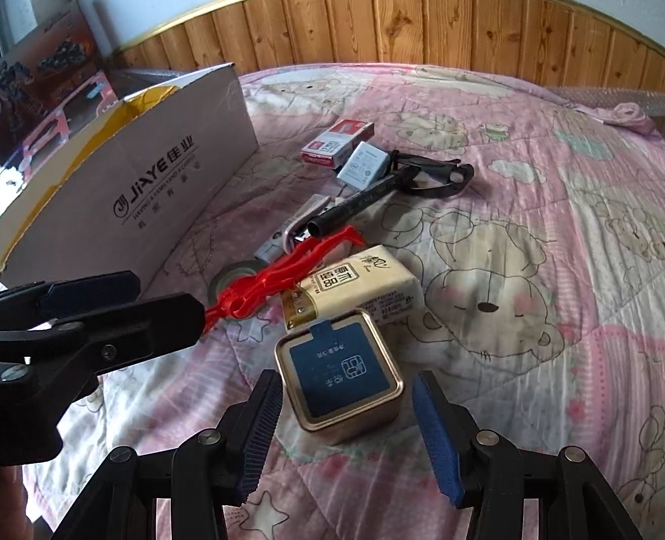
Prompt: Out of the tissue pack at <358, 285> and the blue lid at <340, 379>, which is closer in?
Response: The blue lid

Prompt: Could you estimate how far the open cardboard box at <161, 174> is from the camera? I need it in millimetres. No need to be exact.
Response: ~237mm

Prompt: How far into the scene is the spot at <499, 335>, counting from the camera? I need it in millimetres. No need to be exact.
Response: ~173mm

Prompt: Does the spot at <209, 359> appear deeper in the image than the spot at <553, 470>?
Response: Yes

